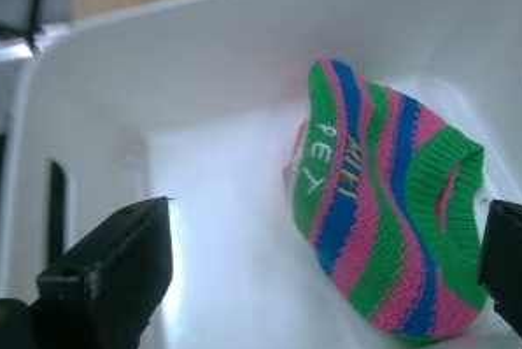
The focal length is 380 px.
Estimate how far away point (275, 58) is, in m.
0.253
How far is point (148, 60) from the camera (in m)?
0.231
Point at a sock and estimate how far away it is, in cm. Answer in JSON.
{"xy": [384, 209], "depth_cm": 19.4}
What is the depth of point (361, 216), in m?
0.186
